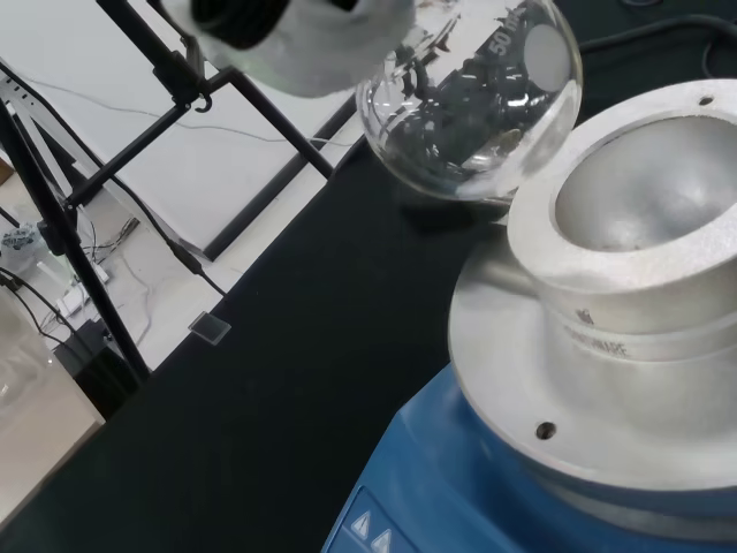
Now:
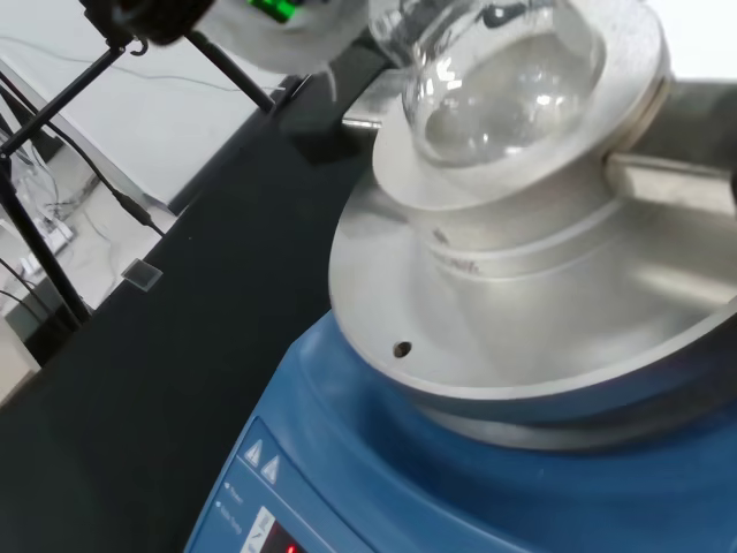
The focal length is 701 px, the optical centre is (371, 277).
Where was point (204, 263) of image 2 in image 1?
[274, 318]
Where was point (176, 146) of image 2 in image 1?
[214, 193]
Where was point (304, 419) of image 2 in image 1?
[418, 493]
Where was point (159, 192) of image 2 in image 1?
[195, 238]
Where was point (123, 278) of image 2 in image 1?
[190, 330]
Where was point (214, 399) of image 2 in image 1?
[293, 459]
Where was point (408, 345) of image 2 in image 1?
[550, 425]
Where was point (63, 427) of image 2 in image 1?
[134, 482]
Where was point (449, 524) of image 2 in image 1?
out of view
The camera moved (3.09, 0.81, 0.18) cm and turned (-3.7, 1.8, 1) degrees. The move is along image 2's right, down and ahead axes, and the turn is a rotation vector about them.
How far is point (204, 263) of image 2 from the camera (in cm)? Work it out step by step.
In image 1: (274, 318)
Lens distortion: small
With the camera's turn undone = (274, 318) rotated by (3.7, -1.8, -1) degrees = (252, 275)
Shift in x = 252 - 204 = 48 px
Pixels from centre = 252 - 371 = -119 px
Depth = (focal length * move right - pixels from centre * move ahead) / shift = (701 * 3.09 - (-119) * 0.18) / 48 = (2166.09 - (-21.42)) / 48 = 2187.51 / 48 = 45.6 cm
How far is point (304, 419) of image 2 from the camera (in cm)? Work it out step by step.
In image 1: (418, 493)
Lens distortion: small
With the camera's turn undone = (418, 493) rotated by (3.7, -1.8, -1) degrees = (399, 443)
Shift in x = 399 - 304 = 95 px
Pixels from centre = 399 - 371 = 28 px
Depth = (focal length * move right - pixels from centre * move ahead) / shift = (701 * 3.09 - 28 * 0.18) / 95 = (2166.09 - 5.04) / 95 = 2161.05 / 95 = 22.7 cm
